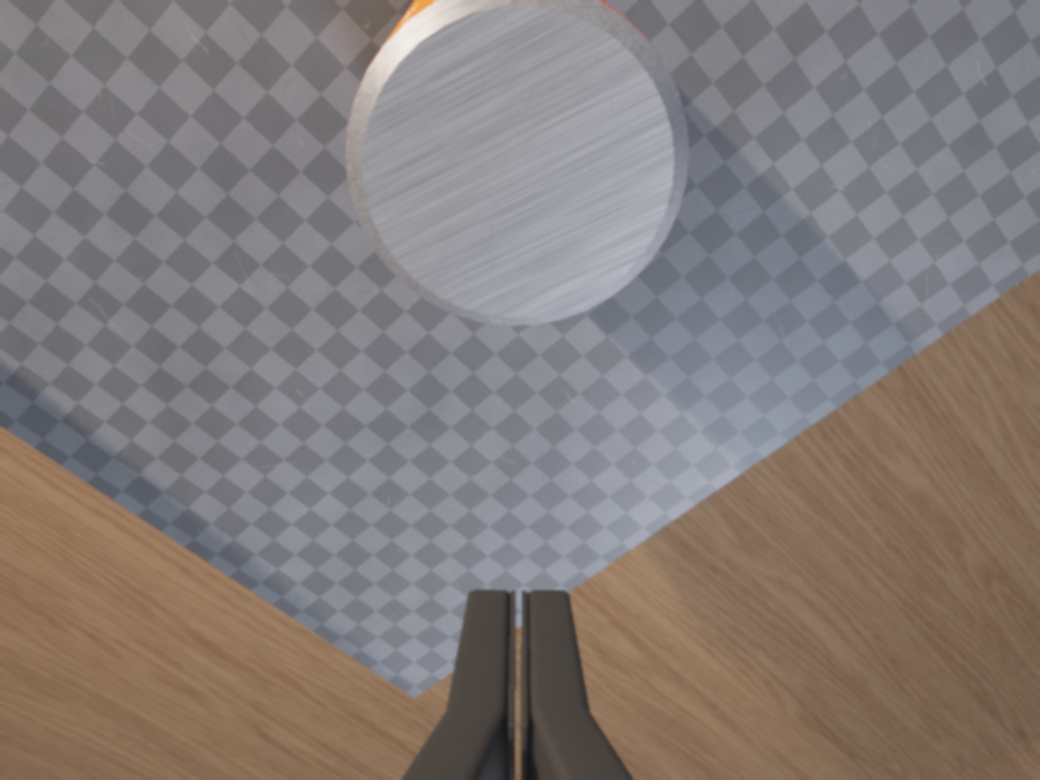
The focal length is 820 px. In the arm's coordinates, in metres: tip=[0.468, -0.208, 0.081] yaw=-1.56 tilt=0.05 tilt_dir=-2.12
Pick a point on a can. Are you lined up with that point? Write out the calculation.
Can: at (515, 156)
Where the gripper would land: (499, 275)
Gap right in the picture ≈ 0.002 m
Gap up in the picture ≈ 0.072 m
Picture right, in the arm's axes = (cos(yaw), sin(yaw)) = (cos(-1.56), sin(-1.56)) = (0.011, -1.000)
Picture up, in the arm's axes = (-sin(yaw), cos(yaw)) = (1.000, 0.011)
Move = gap right * picture right + gap up * picture up = 0.002 * (0.011, -1.000) + 0.072 * (1.000, 0.011) = (0.072, -0.001) m
Target = tip + move = (0.468, -0.208) + (0.072, -0.001) = (0.540, -0.209) m
Length of the move = sqrt(0.072^2 + (-0.001)^2) = 0.072 m
Lined up (within 0.02 m)? 0.072 >= 0.02, so no
